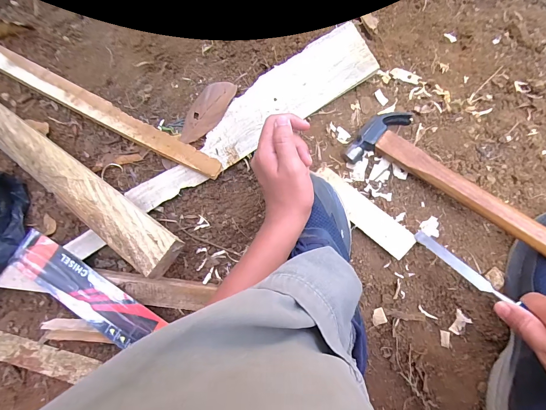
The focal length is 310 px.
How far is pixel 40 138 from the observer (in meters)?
0.443

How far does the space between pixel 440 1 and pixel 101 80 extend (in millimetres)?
643

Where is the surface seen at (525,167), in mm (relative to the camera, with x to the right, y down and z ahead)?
(334, -49, 410)

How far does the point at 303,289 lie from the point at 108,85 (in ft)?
1.503

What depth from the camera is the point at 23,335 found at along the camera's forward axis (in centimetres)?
50.5

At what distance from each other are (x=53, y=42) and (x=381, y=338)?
26.32 inches

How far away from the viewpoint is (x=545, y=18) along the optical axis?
0.542m

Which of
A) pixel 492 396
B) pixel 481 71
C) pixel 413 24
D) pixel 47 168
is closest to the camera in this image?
pixel 492 396

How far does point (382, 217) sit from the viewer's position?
1.356 ft

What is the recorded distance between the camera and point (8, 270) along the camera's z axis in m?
0.485

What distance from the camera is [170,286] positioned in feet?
1.566

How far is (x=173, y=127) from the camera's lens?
47.6cm

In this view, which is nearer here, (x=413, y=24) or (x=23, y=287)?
(x=23, y=287)

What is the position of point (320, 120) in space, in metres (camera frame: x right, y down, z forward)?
(0.068, -0.121, 0.445)

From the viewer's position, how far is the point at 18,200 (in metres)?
0.497

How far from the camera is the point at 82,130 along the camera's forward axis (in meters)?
0.491

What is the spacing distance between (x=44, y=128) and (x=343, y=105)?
0.470m

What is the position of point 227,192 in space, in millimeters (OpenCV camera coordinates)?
(-70, -19, 477)

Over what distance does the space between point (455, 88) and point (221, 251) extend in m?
0.428

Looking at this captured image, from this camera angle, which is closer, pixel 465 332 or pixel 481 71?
pixel 465 332

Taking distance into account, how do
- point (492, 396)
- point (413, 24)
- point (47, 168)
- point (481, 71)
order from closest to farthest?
point (492, 396) < point (47, 168) < point (481, 71) < point (413, 24)

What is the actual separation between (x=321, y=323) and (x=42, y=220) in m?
0.518

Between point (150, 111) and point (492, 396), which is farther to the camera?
point (150, 111)
